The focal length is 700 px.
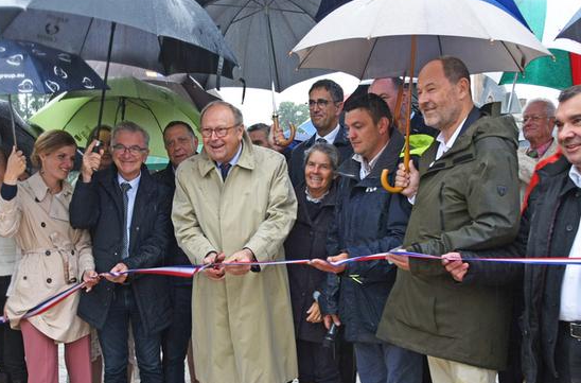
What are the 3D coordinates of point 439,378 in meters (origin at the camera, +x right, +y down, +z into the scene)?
(0.80, 1.00, 3.74)

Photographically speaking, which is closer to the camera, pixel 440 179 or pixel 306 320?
pixel 440 179

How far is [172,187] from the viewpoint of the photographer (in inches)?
202

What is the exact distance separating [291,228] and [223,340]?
86 centimetres

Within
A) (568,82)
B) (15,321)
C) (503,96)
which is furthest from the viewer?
(503,96)

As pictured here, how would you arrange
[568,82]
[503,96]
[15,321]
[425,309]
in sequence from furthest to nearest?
[503,96]
[568,82]
[15,321]
[425,309]

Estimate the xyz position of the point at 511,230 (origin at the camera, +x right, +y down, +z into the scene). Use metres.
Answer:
(1.07, 0.19, 3.36)

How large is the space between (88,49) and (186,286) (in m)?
2.05

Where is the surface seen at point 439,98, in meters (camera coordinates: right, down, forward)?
(0.81, -0.50, 3.77)

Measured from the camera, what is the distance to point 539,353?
3.17 metres

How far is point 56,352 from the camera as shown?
4856 millimetres

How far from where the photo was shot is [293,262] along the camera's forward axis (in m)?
4.46

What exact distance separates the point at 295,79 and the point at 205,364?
10.1 feet

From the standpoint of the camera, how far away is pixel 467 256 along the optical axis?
11.0 feet

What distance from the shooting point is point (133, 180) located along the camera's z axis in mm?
4962

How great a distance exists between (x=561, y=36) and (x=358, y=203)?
5.41ft

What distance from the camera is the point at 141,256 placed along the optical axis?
15.6 ft

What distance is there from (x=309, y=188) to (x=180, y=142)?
1.24 m

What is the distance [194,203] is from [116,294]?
847 millimetres

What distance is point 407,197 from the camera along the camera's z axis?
419cm

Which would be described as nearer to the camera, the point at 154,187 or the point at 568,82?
the point at 154,187

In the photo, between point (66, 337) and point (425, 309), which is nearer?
point (425, 309)

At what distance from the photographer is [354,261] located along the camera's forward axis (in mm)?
4143
